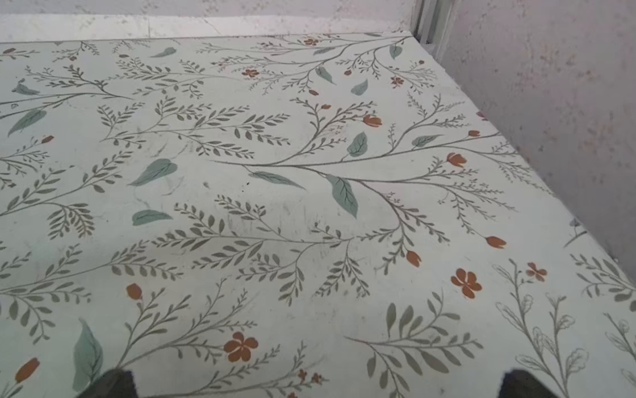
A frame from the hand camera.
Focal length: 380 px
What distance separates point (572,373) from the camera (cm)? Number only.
18.9

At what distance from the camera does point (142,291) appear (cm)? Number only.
20.1

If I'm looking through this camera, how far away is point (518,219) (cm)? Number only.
25.3

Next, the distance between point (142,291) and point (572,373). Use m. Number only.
0.218

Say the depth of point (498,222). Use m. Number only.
0.250

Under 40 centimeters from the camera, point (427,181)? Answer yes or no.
Yes

